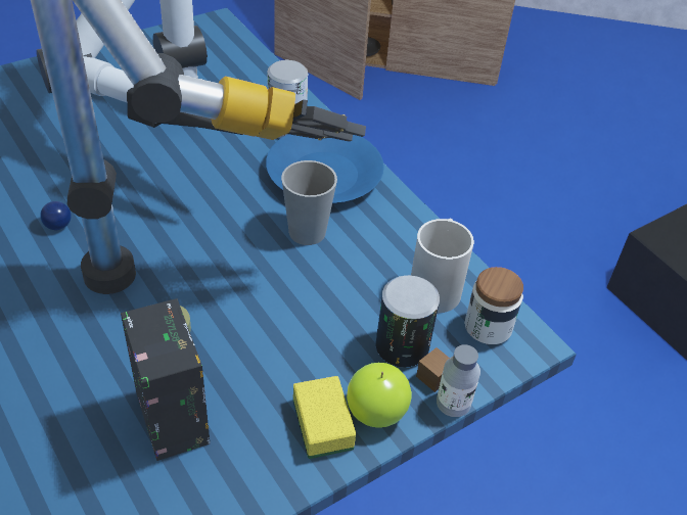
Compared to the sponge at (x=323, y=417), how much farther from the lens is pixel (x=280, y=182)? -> 32 centimetres behind.
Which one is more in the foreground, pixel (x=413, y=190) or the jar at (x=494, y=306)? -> The nearer one is the jar at (x=494, y=306).
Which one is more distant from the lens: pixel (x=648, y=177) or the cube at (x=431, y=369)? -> That's pixel (x=648, y=177).
